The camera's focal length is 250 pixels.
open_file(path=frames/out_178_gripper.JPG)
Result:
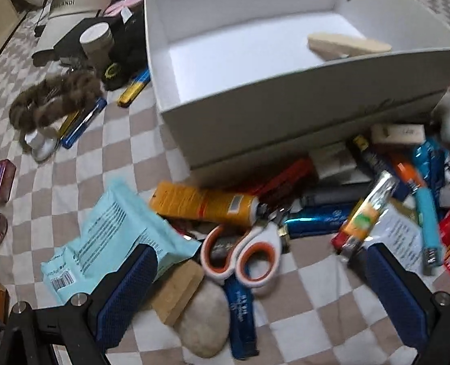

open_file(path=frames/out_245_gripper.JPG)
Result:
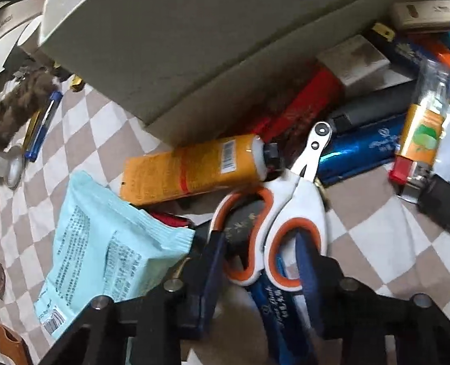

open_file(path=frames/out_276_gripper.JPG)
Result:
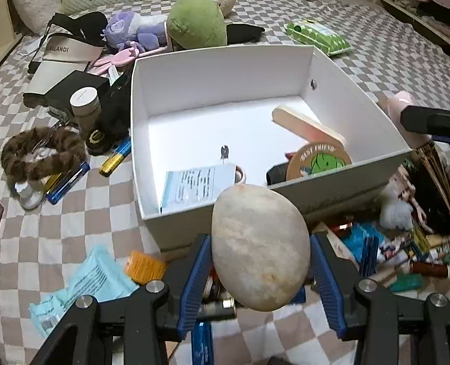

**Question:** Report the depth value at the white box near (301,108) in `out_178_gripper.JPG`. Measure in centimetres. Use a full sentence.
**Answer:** Relative to the camera, the white box near (301,108) in `out_178_gripper.JPG` sits at a depth of 16.5 centimetres.

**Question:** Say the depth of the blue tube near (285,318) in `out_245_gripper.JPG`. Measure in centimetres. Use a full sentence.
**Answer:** The blue tube near (285,318) in `out_245_gripper.JPG` sits 11.3 centimetres from the camera.

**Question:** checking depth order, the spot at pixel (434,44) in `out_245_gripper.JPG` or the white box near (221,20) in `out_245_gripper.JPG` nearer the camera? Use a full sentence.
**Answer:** When the spot at pixel (434,44) in `out_245_gripper.JPG` and the white box near (221,20) in `out_245_gripper.JPG` are compared by distance to the camera, the closer is the white box near (221,20) in `out_245_gripper.JPG`.

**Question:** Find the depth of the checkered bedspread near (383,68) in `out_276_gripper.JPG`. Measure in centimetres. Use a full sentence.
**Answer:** The distance between the camera and the checkered bedspread near (383,68) in `out_276_gripper.JPG` comes out to 60.0 centimetres.

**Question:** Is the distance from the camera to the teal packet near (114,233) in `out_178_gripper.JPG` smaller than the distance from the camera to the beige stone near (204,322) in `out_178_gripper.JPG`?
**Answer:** no

